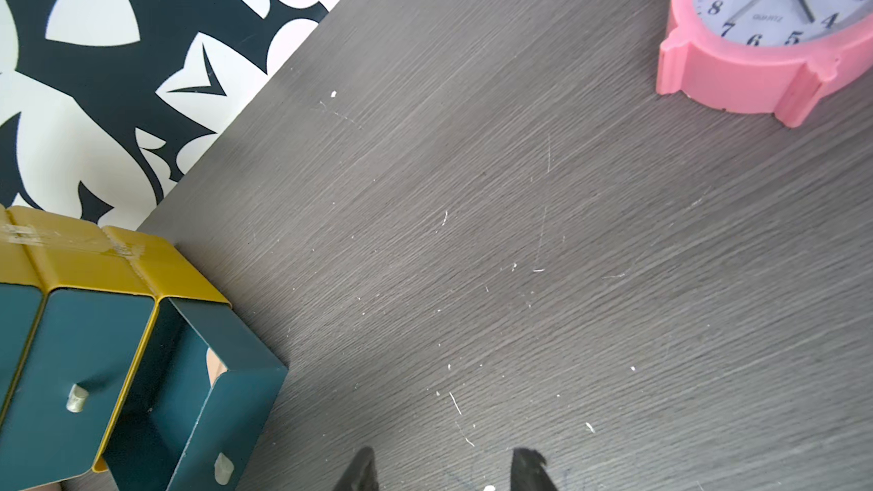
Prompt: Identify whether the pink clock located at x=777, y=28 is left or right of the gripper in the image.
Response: Right.

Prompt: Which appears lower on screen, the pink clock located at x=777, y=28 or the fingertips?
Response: The fingertips.

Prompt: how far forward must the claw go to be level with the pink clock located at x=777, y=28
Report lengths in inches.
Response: Roughly 5.3 in.

